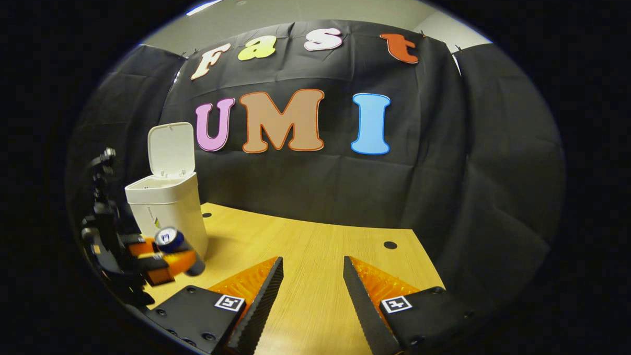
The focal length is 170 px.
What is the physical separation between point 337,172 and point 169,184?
0.598 m

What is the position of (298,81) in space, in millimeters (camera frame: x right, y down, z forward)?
(-64, -443, 594)

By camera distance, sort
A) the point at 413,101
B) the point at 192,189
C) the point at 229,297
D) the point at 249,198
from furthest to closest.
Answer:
the point at 249,198 > the point at 413,101 > the point at 192,189 > the point at 229,297

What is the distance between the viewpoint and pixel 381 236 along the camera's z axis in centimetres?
59.1

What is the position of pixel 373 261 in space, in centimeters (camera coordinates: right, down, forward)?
(17.7, 27.9, 44.0)

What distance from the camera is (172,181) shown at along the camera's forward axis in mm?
403

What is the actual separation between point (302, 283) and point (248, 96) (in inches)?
32.02

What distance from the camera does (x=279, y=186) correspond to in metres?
0.714

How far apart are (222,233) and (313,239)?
0.349 metres

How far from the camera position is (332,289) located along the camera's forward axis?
1.066 ft

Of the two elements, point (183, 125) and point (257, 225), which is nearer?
point (183, 125)

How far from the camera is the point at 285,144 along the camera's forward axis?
26.09 inches

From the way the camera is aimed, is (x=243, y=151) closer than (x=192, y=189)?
No

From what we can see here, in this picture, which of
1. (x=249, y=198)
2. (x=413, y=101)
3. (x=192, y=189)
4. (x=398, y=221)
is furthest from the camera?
(x=249, y=198)

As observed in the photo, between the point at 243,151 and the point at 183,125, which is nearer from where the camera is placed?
the point at 183,125

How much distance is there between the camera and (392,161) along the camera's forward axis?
587mm

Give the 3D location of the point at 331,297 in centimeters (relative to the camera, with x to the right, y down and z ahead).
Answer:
(3.9, 30.5, 29.8)

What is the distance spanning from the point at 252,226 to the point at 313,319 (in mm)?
490

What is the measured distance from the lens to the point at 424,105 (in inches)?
20.30

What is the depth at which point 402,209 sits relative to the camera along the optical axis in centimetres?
61.6

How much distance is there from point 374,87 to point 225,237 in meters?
0.837

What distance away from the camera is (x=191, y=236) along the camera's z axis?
13.34 inches

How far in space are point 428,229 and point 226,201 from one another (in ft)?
3.242
